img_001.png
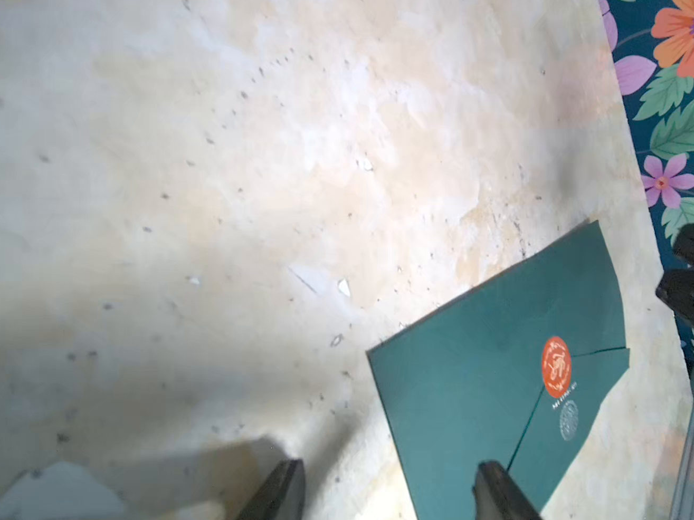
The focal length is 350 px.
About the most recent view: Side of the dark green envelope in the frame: right.
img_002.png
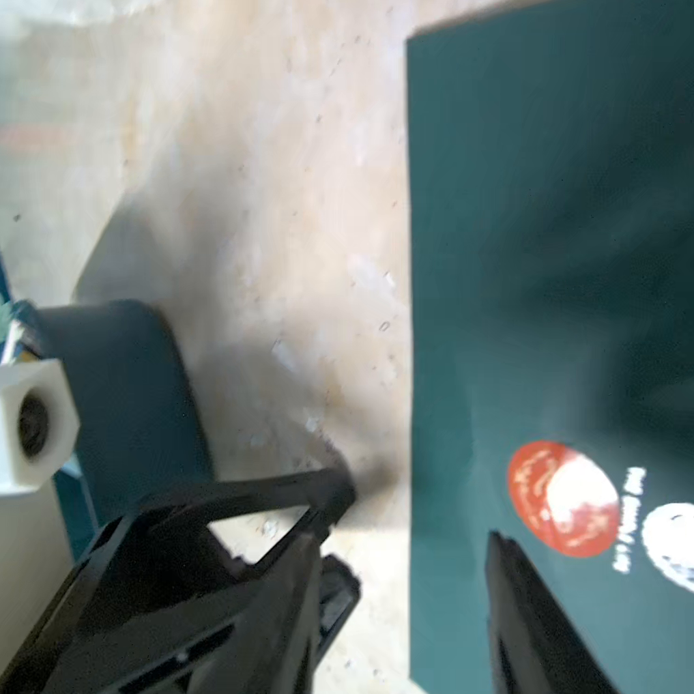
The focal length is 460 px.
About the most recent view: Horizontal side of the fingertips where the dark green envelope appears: right
